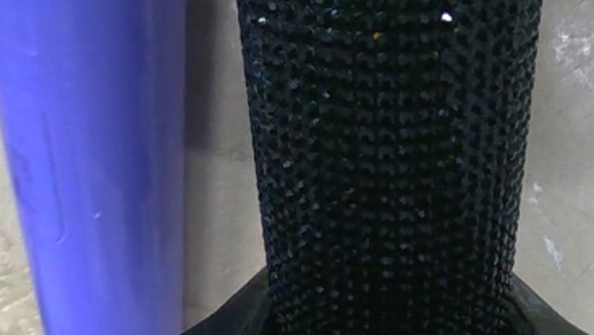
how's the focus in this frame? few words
soft, a bit blurry overall
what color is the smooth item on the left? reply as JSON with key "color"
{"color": "blue-purple"}
is the spot at (392,81) nearer to camera compared to the spot at (25,0)
(yes/no)
yes
Give me the depth of the spot at (50,175). Answer in millimeters.
In this image, the depth of the spot at (50,175) is roughly 137 mm.
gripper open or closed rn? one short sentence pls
Can't tell for sure, since only dark shapes that may be the fingers show at the bottom edge.
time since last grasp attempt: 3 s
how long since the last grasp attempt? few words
3 s
